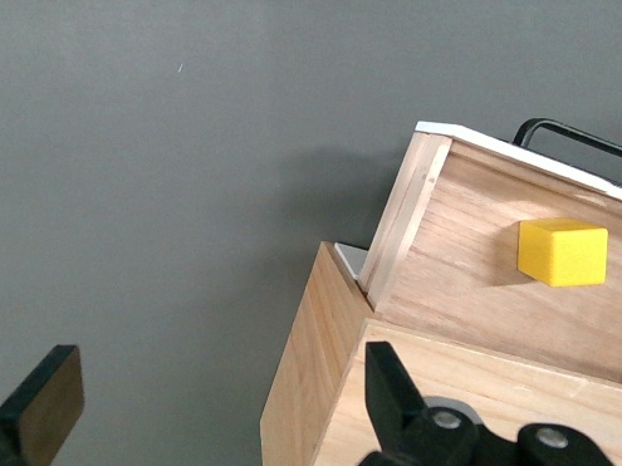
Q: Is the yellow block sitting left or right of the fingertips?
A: right
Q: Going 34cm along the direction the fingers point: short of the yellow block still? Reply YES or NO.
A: NO.
